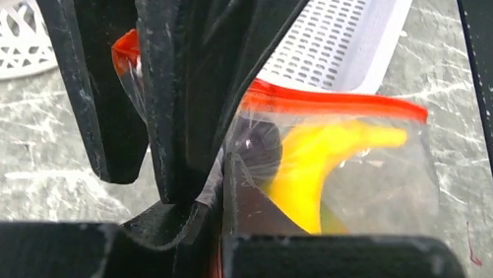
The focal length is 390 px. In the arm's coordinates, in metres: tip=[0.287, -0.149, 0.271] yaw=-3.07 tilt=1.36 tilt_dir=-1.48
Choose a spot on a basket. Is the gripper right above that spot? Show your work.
Basket: pixel (338, 47)
Going straight down, the gripper lands at: (224, 160)
Error right in the picture ≈ 0.093 m
Error up in the picture ≈ 0.241 m
Picture right, in the arm's axes = (cos(yaw), sin(yaw)) = (cos(-3.07), sin(-3.07)) = (-0.997, -0.072)
Picture up, in the arm's axes = (-sin(yaw), cos(yaw)) = (0.072, -0.997)
Move = error right * picture right + error up * picture up = 0.093 * (-0.997, -0.072) + 0.241 * (0.072, -0.997) = (-0.075, -0.247) m
Target = tip + move = (0.287, -0.149) + (-0.075, -0.247) = (0.212, -0.396) m
Length of the move = sqrt((-0.075)^2 + (-0.247)^2) = 0.258 m
Lined up (within 0.02 m)? 0.258 >= 0.02, so no
